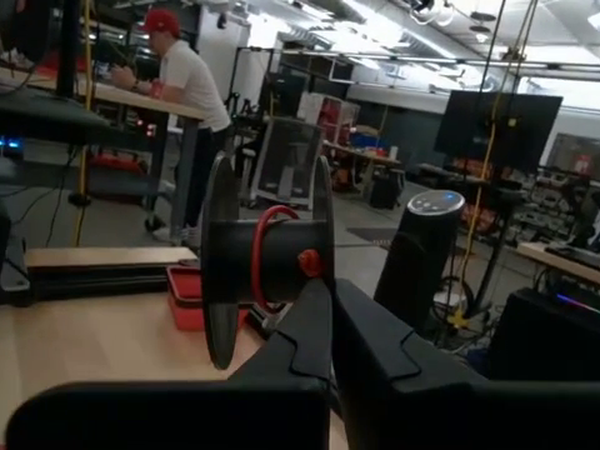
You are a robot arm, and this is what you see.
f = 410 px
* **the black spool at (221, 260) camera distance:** 0.123 meters
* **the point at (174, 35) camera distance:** 2.508 meters
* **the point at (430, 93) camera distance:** 5.103 meters
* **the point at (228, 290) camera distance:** 0.125 meters
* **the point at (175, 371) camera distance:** 0.472 meters
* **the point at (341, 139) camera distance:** 5.477 meters
